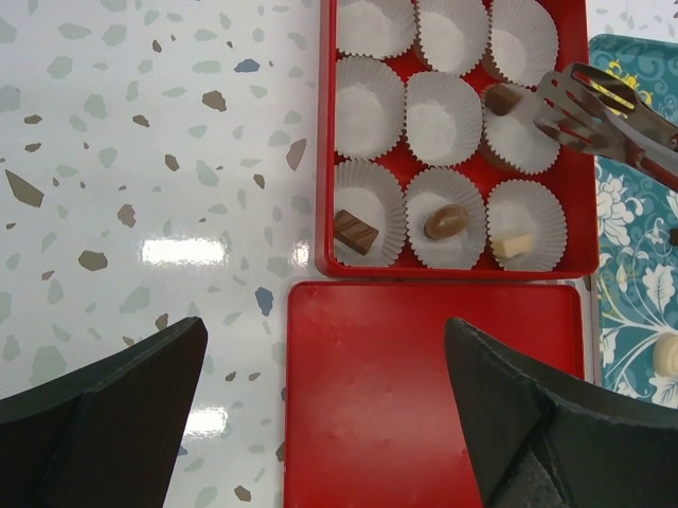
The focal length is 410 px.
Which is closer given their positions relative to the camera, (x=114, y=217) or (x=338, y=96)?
(x=114, y=217)

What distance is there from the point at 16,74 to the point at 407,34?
0.957 ft

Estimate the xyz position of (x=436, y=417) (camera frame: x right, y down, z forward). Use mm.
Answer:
(72, 127, 326)

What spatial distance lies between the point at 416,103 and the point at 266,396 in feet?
0.856

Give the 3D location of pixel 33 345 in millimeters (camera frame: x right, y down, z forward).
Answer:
(-213, 60, 278)

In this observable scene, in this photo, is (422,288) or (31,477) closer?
(31,477)

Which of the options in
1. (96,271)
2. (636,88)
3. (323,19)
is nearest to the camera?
(96,271)

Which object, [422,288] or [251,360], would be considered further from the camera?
[422,288]

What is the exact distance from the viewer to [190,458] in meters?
0.290

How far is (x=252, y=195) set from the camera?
315mm

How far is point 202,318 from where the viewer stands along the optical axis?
0.300 meters

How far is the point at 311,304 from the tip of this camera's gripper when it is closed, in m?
0.168

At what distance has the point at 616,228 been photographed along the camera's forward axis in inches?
14.58

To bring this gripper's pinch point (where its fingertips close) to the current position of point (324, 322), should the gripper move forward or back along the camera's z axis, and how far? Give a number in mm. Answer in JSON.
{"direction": "forward", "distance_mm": 168}

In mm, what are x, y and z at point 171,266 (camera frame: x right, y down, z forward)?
(-127, 6, 299)

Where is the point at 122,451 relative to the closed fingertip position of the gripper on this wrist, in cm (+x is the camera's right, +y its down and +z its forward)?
(-4.2, 1.9, -5.7)

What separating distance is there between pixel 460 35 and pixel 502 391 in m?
0.345

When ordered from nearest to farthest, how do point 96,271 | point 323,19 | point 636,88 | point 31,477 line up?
1. point 31,477
2. point 96,271
3. point 323,19
4. point 636,88

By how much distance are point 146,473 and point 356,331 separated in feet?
0.740

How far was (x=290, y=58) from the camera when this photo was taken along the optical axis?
0.331 meters

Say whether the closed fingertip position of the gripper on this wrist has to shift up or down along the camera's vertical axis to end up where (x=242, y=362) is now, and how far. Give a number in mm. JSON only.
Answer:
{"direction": "down", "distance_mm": 53}

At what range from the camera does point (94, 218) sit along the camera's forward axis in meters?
0.293

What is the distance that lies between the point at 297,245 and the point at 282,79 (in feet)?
0.437

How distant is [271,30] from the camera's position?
13.00 inches

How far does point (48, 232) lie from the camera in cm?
28.6

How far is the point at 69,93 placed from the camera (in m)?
0.297

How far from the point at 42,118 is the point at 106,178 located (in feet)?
0.200
